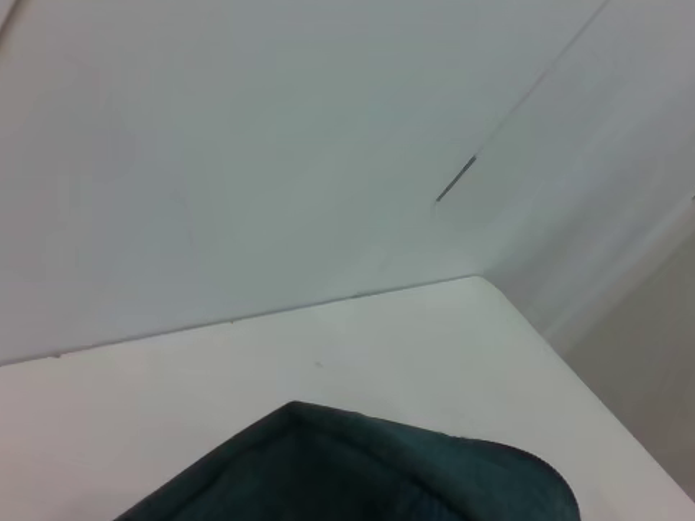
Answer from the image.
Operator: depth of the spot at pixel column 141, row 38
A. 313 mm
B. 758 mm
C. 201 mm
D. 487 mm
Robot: A
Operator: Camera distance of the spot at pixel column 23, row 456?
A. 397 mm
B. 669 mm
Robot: A
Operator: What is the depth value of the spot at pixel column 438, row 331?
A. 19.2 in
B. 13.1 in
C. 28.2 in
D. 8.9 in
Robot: C
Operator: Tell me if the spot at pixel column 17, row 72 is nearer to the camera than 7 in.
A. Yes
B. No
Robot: B
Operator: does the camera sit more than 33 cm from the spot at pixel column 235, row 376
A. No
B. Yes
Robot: B
